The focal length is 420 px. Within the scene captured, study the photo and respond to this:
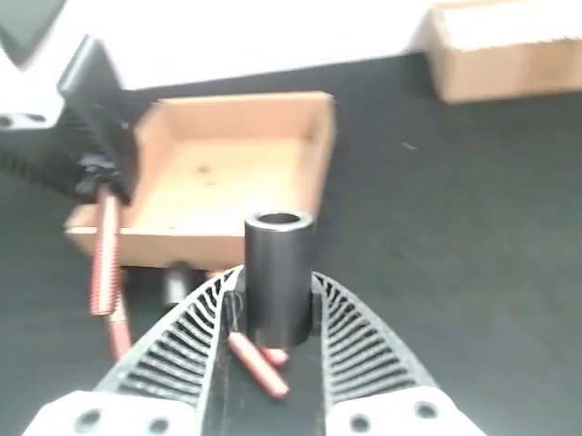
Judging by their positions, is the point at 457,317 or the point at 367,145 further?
the point at 367,145

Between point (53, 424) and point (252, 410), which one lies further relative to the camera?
point (252, 410)

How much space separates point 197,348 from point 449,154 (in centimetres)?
28.7

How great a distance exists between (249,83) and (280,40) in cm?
5.8

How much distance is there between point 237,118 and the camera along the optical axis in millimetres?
375

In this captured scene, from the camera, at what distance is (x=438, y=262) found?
26.5 centimetres

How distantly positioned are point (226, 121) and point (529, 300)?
0.899 feet

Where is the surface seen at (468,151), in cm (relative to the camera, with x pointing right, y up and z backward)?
(13.8, 5.2, -32.8)

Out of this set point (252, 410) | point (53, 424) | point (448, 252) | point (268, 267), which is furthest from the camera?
point (448, 252)

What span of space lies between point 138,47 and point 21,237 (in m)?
0.24

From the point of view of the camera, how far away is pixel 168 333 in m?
0.10

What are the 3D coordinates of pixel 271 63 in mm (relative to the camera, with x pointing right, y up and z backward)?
(-23, 177, -474)

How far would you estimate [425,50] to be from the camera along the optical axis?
0.45 metres

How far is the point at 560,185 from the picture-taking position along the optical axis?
28.8cm

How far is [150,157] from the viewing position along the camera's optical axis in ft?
1.18

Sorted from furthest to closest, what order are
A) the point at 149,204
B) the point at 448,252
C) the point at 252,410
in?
1. the point at 149,204
2. the point at 448,252
3. the point at 252,410

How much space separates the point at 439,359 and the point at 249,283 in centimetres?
15.2

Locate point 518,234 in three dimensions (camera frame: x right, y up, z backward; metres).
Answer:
(0.144, -0.010, -0.267)

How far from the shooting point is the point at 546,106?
34.6 centimetres

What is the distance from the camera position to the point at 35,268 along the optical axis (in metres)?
0.33

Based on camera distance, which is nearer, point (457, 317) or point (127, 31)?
point (457, 317)

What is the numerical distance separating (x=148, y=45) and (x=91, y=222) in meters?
0.27

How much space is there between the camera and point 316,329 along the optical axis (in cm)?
11.8
